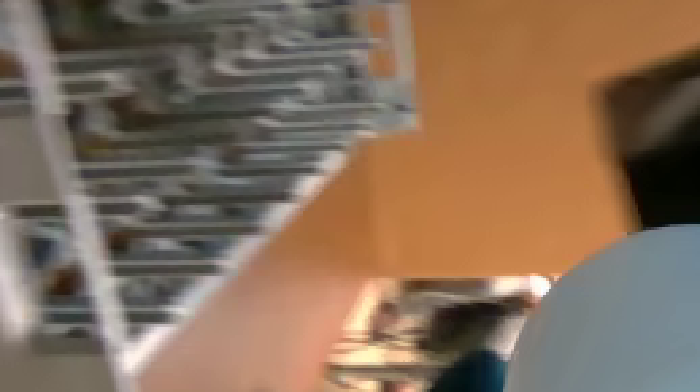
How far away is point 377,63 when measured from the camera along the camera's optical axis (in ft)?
2.530

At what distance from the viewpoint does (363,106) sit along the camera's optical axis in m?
0.732

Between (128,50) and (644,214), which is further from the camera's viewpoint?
(128,50)

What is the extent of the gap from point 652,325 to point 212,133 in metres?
0.494

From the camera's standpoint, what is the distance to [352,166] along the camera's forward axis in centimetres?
95.7

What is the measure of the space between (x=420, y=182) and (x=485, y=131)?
97 mm

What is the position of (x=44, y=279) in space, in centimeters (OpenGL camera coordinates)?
(-11.9, -3.4, -36.4)

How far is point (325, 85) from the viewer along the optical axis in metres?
0.701

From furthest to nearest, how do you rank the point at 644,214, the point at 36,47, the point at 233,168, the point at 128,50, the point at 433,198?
the point at 433,198 > the point at 233,168 > the point at 128,50 > the point at 36,47 > the point at 644,214

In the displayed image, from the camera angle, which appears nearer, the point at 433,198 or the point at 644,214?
the point at 644,214

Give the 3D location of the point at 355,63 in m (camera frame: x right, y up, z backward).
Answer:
(0.007, 0.107, -0.744)

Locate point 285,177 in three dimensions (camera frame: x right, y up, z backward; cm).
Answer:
(-4.2, 1.2, -61.8)

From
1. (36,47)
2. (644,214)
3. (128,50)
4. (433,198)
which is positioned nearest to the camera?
(644,214)

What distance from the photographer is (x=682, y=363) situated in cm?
7.8

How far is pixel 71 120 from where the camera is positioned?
0.498 metres

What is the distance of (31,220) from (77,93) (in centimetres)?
15.5

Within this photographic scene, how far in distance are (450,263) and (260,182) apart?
0.458 m

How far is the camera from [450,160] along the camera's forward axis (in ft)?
3.185

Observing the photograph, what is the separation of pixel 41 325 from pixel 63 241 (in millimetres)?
42

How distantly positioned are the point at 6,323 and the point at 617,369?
321 millimetres

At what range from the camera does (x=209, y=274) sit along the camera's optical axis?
0.498m

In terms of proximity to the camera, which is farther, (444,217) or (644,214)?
(444,217)

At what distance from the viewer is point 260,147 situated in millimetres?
640
